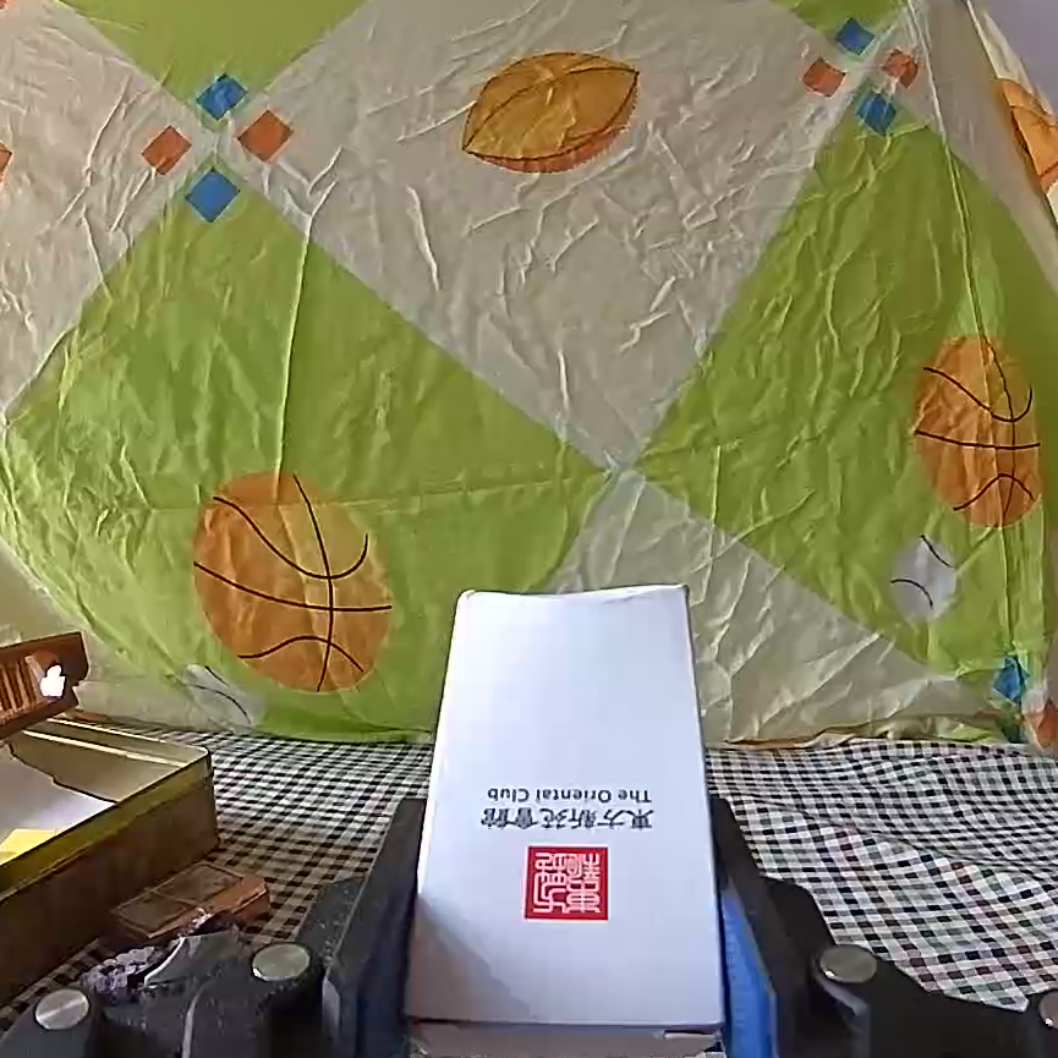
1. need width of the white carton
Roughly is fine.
approx. 4 cm
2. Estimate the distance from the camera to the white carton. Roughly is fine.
approx. 9 cm
